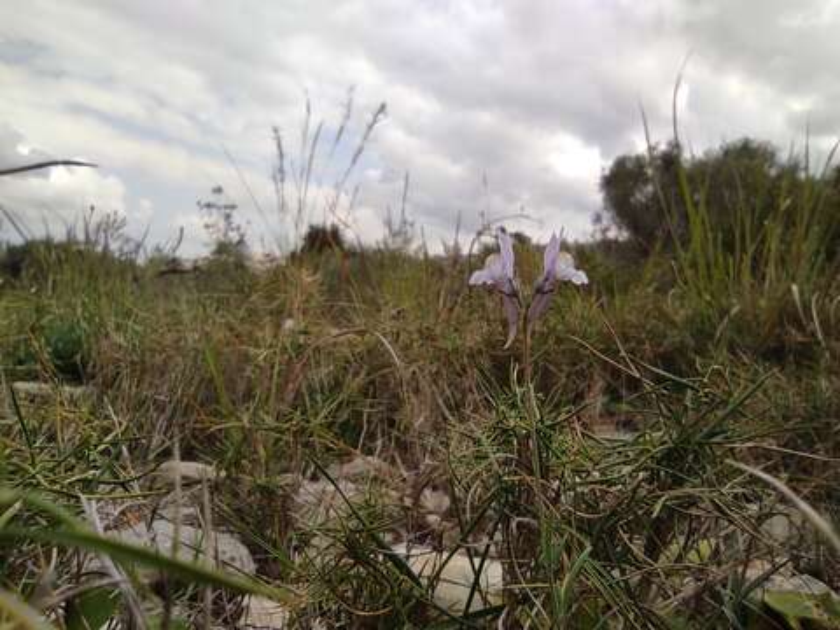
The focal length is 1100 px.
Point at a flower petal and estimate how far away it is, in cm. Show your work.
Pixel: (511, 317)
Endpoints: (510, 296), (510, 345)
Size in the image = 345 - 296 = 49 px
Physical size ≈ 1.1 cm
Depth = focal length · physical size / size in the image = 1100 · 1.1 / 49 = 24.7 cm
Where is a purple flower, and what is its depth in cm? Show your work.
Pixel: (501, 280)
Endpoints: (499, 228), (511, 342)
Size in the image = √((511 - 499)² + (342 - 228)²) = 115 px
Physical size ≈ 2.5 cm
Depth = focal length · physical size / size in the image = 1100 · 2.5 / 115 = 23.9 cm
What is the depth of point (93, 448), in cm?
25.4
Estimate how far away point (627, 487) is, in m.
0.24
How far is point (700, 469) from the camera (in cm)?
23.8
